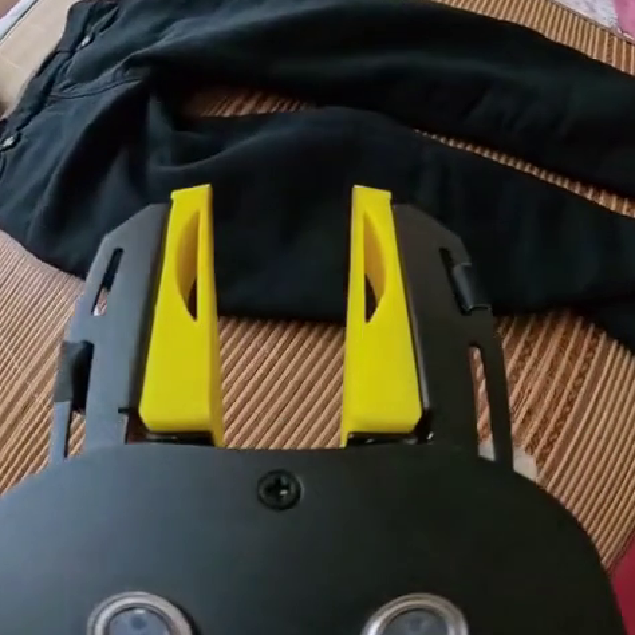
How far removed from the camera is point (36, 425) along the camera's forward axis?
1.017 feet

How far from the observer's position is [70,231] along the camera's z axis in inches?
12.84

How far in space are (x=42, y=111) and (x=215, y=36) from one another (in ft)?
0.96

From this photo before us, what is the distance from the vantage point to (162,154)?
1.051 ft

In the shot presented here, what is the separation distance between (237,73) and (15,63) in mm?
519

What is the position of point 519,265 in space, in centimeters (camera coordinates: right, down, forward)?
(15.3, -3.1, 26.5)

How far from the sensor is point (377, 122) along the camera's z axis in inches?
11.64

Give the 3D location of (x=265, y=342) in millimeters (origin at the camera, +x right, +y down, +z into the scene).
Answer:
(-40, 20, 299)

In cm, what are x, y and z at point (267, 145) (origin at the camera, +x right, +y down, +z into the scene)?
(-4.2, -14.3, 29.0)

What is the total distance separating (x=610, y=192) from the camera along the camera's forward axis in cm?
27.5

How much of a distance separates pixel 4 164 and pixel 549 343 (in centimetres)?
64.3

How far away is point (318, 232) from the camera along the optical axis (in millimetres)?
291

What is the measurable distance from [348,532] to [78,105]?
0.51 metres

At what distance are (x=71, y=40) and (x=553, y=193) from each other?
678 mm

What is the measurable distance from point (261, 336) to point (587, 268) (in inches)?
10.28

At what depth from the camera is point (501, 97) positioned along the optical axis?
27.7cm

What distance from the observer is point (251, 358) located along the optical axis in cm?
29.7

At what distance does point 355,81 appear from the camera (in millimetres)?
301
